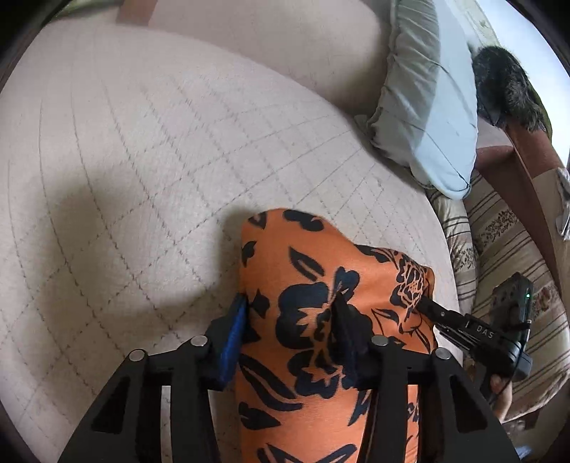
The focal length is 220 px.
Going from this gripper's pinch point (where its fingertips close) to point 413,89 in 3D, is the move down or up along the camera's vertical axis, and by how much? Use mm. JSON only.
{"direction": "up", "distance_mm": 278}

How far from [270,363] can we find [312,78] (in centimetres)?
35.9

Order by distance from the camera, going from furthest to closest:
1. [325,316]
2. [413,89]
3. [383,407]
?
[413,89], [325,316], [383,407]

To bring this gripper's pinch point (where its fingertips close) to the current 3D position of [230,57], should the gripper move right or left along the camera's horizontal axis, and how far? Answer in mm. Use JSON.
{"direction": "left", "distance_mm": 63}

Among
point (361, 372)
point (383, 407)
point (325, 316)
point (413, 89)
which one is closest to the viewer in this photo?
point (383, 407)

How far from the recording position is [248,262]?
4.49 inches

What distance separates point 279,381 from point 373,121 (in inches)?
15.88

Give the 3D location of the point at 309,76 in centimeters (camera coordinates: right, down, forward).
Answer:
(3.9, -25.4, 26.5)

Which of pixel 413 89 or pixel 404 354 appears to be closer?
pixel 404 354

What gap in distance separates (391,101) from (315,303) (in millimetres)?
368

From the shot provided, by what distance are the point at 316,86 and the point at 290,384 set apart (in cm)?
36.7

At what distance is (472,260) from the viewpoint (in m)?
0.397

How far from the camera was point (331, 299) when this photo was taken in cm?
10.5

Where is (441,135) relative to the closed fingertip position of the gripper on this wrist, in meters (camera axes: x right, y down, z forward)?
(0.226, -0.189, 0.098)

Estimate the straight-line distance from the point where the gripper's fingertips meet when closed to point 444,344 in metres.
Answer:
0.305

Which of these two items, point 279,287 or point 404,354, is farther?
point 279,287

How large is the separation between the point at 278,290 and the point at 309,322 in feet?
0.068

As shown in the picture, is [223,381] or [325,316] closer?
[223,381]

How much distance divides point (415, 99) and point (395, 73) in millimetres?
65

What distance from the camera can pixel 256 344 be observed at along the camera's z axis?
0.321ft

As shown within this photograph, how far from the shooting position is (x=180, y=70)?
0.447ft

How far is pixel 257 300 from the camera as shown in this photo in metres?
0.104

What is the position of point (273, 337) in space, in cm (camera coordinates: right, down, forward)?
(-0.5, 4.4, 9.6)

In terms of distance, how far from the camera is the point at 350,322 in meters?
0.089

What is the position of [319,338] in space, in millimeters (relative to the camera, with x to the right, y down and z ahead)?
(16, 44, 94)

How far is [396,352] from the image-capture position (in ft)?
0.219

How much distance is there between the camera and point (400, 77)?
255 mm
